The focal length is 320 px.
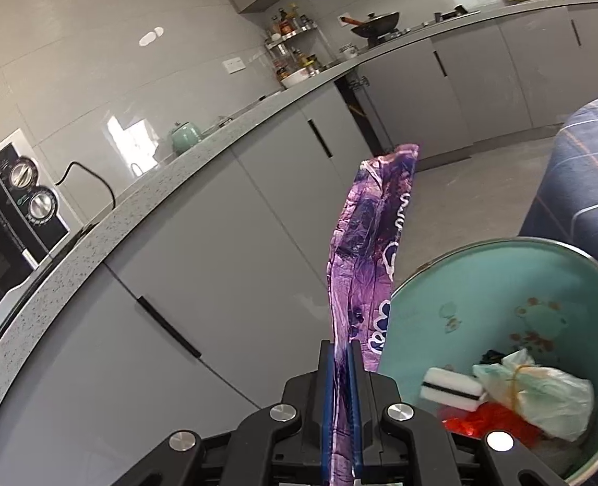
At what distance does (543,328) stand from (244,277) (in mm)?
547

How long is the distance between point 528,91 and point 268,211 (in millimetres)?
1547

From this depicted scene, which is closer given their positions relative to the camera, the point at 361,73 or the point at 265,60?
the point at 361,73

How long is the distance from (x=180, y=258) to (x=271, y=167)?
0.369 metres

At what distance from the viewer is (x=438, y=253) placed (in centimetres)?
117.0

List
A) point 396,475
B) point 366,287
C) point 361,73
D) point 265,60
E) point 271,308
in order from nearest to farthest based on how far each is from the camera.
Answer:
point 396,475, point 366,287, point 271,308, point 361,73, point 265,60

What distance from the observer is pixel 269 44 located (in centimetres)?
191.4

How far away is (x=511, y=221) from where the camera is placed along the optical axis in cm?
107.2

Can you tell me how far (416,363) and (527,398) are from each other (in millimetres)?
139

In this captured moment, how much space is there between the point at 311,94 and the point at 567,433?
116.7cm

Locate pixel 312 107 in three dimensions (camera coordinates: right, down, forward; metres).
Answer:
(0.037, -0.476, 1.059)

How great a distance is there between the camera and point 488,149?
5.149 feet

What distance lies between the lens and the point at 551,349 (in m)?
0.248

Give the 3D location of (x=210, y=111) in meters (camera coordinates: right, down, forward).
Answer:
(-0.448, -0.652, 1.463)

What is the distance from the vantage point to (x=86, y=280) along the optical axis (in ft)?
1.296

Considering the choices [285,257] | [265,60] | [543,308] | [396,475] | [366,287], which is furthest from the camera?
[265,60]

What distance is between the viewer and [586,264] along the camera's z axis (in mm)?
167

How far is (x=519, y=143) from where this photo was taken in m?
1.462

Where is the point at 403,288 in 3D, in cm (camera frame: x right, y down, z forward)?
(9.1, 4.0, 26.9)

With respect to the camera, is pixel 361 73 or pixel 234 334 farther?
pixel 361 73

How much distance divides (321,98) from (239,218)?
693 millimetres

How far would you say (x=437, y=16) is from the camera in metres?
1.376

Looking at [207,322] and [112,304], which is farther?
[207,322]
